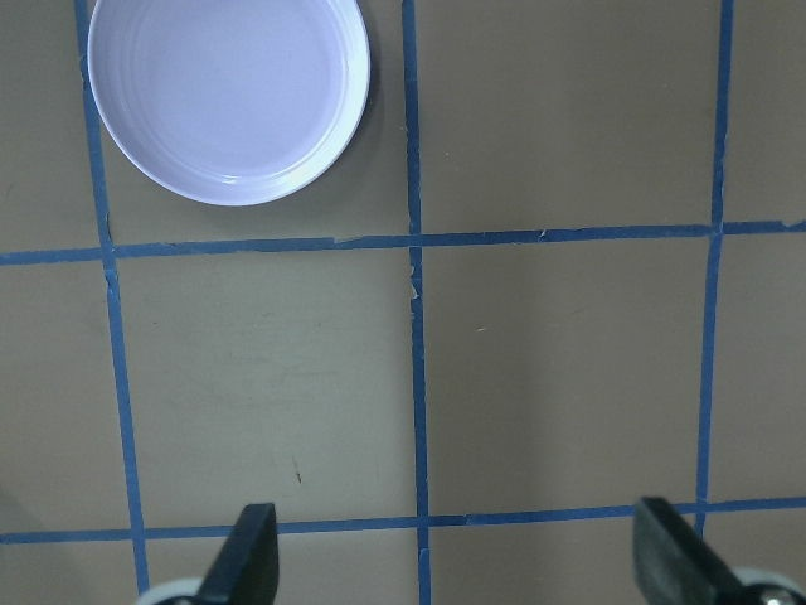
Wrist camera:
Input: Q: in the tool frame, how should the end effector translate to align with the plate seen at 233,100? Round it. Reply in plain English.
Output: In its own frame, the gripper should go toward the plate seen at 233,100 by 15 cm left and 18 cm up.
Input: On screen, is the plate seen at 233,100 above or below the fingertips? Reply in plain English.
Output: In the camera image, the plate seen at 233,100 is above the fingertips.
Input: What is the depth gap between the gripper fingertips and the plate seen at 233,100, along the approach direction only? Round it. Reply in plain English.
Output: Looking down the gripper's axis, the fingertips are behind the plate seen at 233,100 by 30 cm.
